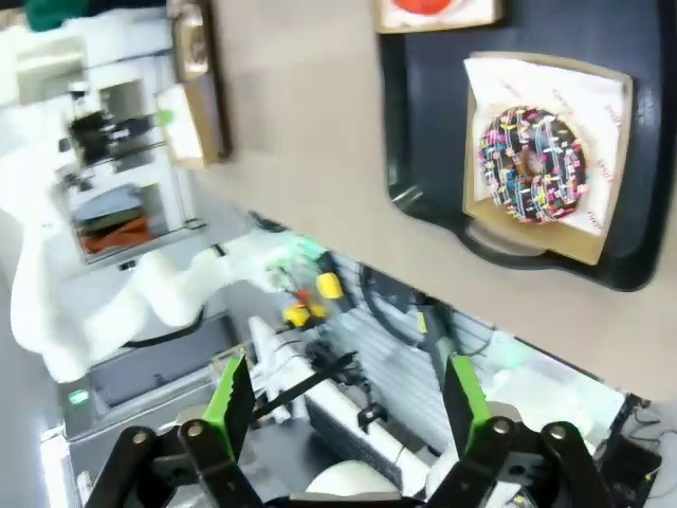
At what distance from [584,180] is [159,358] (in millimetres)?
4859

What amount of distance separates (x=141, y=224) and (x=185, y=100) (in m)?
3.81

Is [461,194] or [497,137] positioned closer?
[497,137]

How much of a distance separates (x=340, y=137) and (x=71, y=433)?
166.37 inches

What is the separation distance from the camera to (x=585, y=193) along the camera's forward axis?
0.869ft

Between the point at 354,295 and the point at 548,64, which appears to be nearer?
the point at 548,64

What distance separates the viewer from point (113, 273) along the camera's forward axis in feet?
12.53

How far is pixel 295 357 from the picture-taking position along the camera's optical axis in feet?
3.74

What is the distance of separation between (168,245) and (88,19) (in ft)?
9.07

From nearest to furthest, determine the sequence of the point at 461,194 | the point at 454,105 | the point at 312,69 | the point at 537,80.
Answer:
the point at 537,80 < the point at 454,105 < the point at 461,194 < the point at 312,69

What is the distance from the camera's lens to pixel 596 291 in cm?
29.0

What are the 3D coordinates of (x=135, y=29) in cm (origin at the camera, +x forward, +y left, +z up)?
(315.4, 219.2, 252.1)

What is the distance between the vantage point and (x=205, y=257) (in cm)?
97.6

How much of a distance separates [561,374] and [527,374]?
0.06 metres

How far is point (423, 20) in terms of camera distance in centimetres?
29.3

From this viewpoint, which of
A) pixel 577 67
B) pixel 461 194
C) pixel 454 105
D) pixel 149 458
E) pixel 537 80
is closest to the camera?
pixel 149 458

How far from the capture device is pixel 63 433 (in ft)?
9.34

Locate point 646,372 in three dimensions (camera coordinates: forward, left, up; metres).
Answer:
(0.261, -0.281, -0.099)

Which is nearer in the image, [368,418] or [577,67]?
[577,67]

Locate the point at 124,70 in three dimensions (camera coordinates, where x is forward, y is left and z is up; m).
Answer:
(3.255, 2.292, 2.055)

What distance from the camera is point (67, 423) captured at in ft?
10.23

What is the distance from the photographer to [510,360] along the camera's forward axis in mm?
556

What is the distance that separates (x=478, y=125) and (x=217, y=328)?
4781 mm
